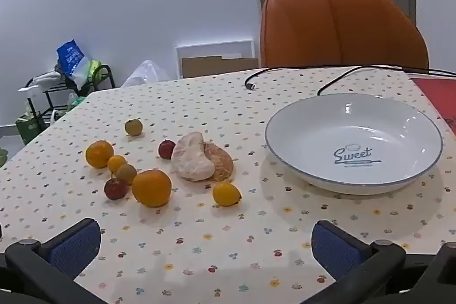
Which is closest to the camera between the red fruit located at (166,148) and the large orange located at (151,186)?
The large orange.
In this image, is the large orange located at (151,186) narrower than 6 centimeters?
Yes.
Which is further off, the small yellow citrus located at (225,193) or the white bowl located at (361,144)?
The white bowl.
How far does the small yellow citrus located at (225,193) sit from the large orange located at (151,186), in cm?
8 centimeters.
